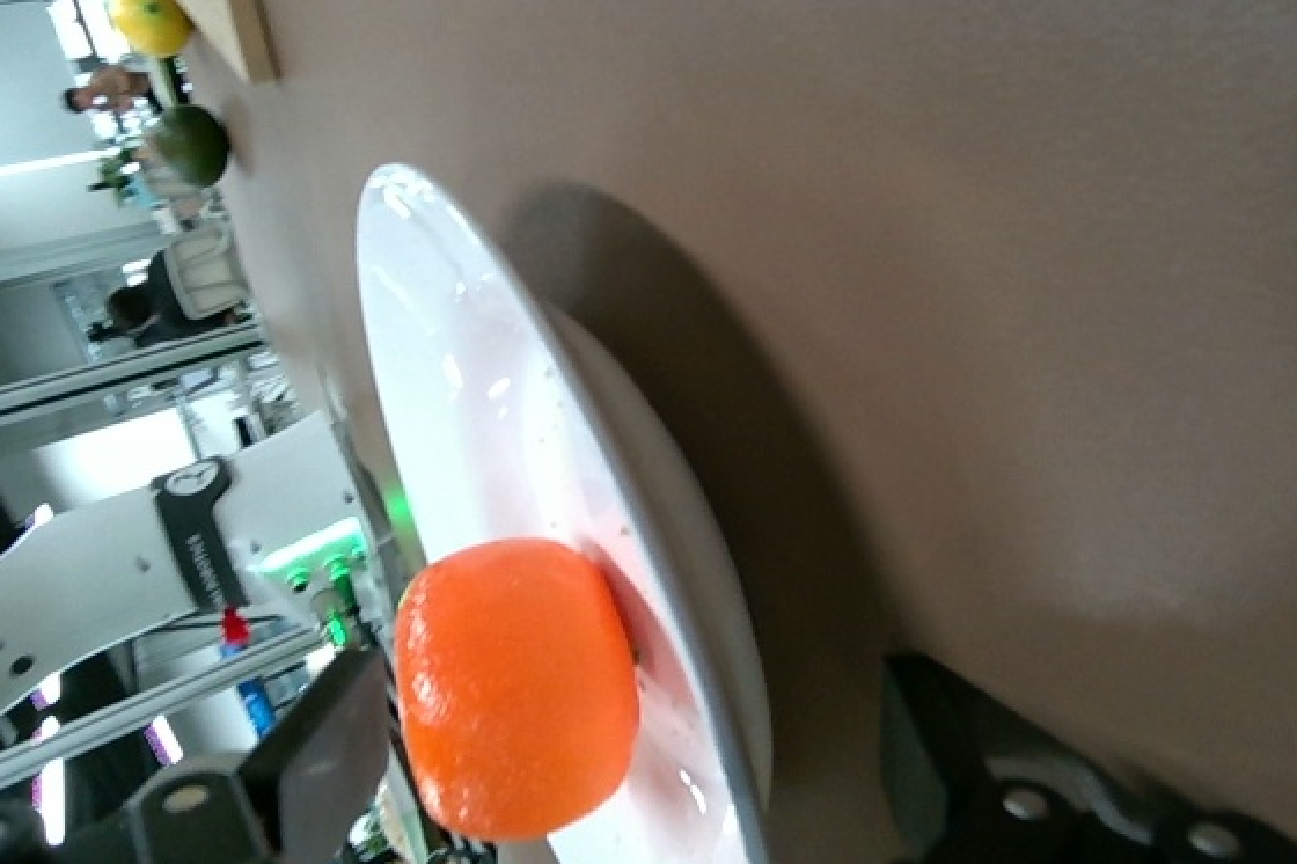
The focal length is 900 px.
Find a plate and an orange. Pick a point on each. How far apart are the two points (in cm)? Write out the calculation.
Plate: pixel (522, 432), depth ~ 26.1 cm
Orange: pixel (517, 684), depth ~ 20.8 cm
Difference in the image plane ~ 5.5 cm
Depth difference = 26.1 - 20.8 = 5.3 cm
Total distance = sqrt(difference in the image plane**2 + depth difference**2) = sqrt(5.5**2 + 5.3**2) = 7.6 cm
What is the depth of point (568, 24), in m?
0.181
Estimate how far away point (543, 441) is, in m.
0.250
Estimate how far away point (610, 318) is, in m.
0.207
